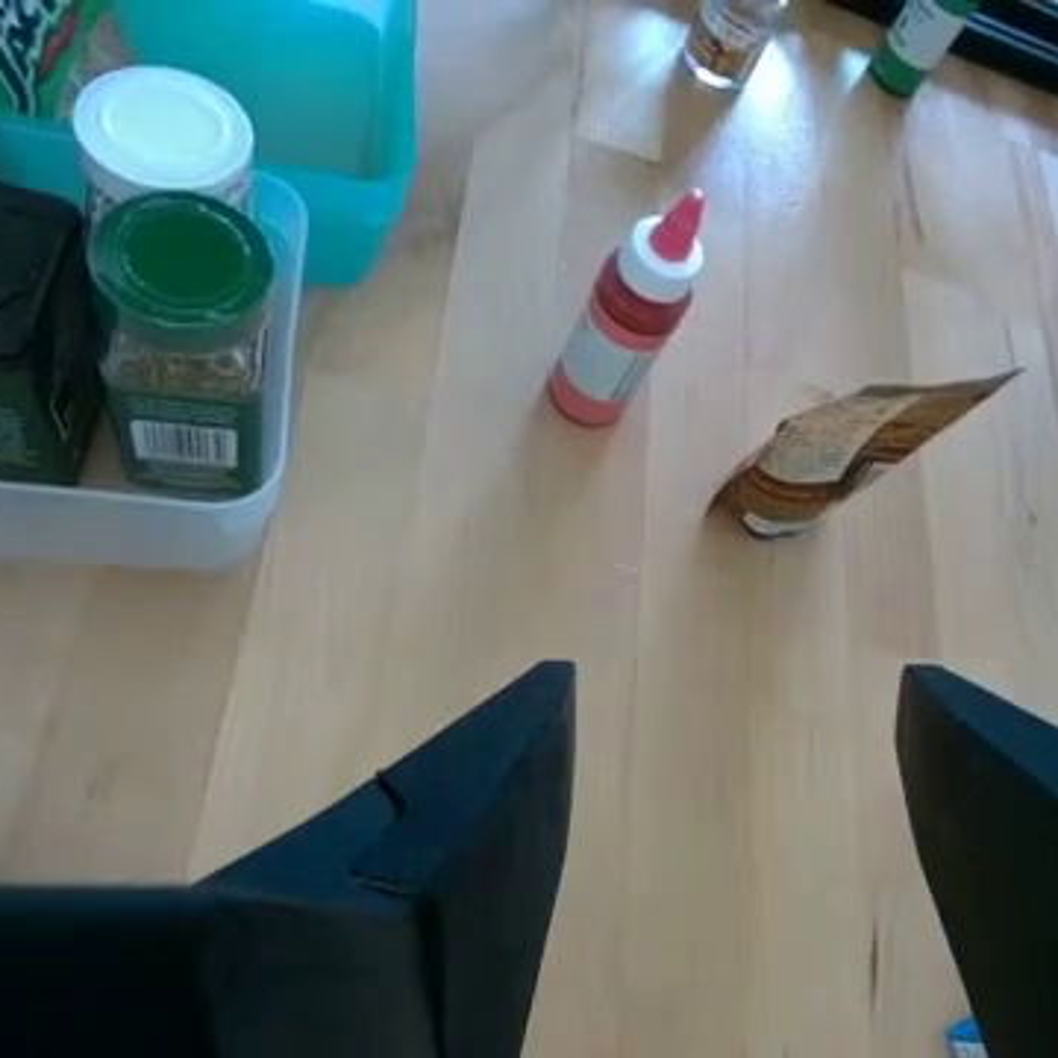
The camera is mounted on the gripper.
Input: When the small bottle at (x=648, y=277) and the brown packet at (x=850, y=439) are slid together sideways, which edge of the brown packet at (x=850, y=439) makes contact, left or right?
Output: Left.
Input: In a top-to-bottom list of what's in the photo, would the small bottle at (x=648, y=277) be placed after the brown packet at (x=850, y=439)?
Output: No.
